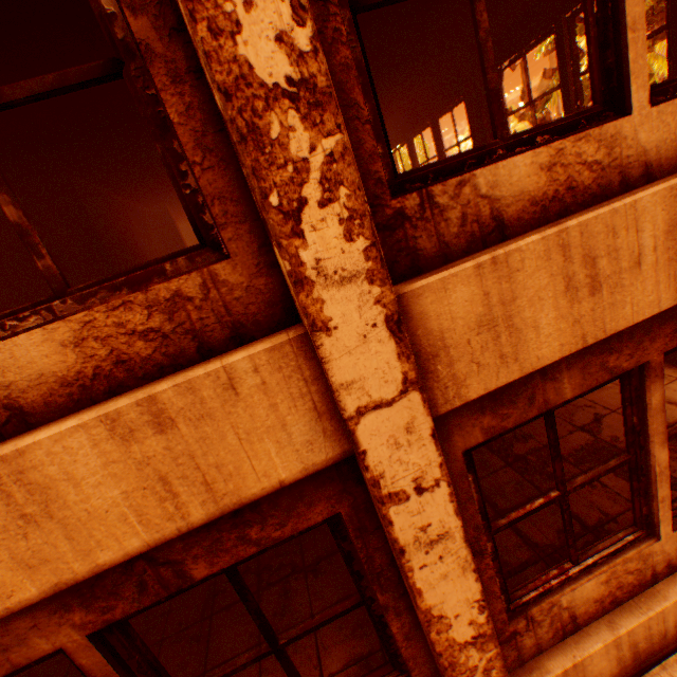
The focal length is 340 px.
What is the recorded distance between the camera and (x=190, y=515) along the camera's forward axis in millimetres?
1526

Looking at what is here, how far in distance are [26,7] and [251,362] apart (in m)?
3.43

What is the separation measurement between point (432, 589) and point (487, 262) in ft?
5.86

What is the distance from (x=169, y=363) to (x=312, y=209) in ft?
2.94

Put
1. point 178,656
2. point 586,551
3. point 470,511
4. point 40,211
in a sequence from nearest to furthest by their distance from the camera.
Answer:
point 470,511 < point 586,551 < point 178,656 < point 40,211

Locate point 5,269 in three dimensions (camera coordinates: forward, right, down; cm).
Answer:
(560, -551, -115)

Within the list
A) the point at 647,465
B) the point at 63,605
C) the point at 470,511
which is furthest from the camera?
the point at 647,465

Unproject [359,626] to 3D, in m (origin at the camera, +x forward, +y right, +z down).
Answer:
(3.16, 0.19, 2.69)

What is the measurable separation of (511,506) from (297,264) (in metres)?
3.87

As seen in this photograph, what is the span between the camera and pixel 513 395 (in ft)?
6.45

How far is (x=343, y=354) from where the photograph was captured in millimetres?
1446

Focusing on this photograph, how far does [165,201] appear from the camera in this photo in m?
9.52

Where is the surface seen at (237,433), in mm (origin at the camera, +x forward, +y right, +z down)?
(1490, -445, 417)

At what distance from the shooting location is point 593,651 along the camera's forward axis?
2514mm

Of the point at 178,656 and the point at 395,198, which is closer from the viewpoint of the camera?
the point at 395,198

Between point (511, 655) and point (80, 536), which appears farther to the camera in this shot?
point (511, 655)

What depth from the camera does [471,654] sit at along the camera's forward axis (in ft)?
6.85

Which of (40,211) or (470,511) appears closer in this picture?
(470,511)

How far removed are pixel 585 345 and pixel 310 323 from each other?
1527 millimetres

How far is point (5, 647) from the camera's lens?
62.7 inches

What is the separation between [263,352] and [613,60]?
7.41ft

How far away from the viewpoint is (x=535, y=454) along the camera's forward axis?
169 inches

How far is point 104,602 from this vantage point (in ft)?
5.44
